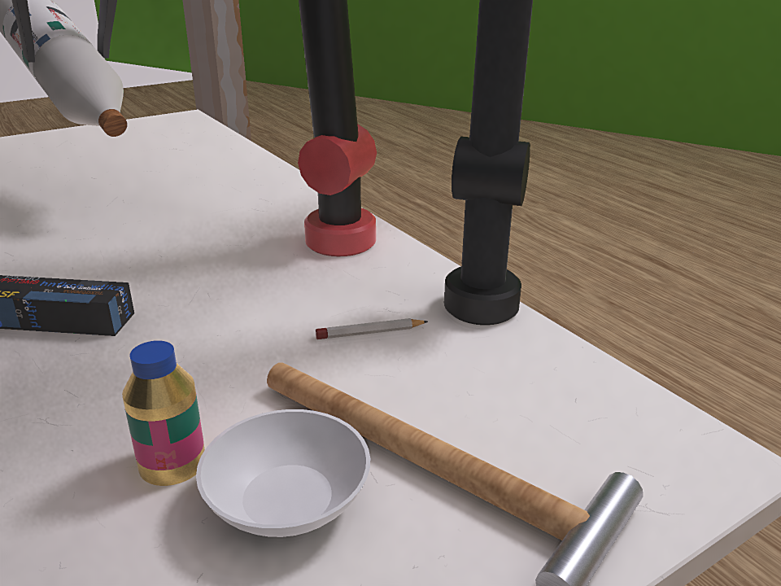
Operator: How much distance separates the camera from the spot at pixel [658, 497]? Roughly is fine.
Robot: 0.52 meters.
Operator: the hammer seen at [485, 480] further from lens than the pencil seen at [367, 328]
Robot: Nope.
Operator: Compute the depth of the bowl seen at [283, 471] in camera coordinates. Roughly is fine.
Robot: 0.54 meters.
Operator: Measured from the camera, is the bottle seen at [163, 415] farther than the spot at pixel [469, 102]?
Robot: Nope.
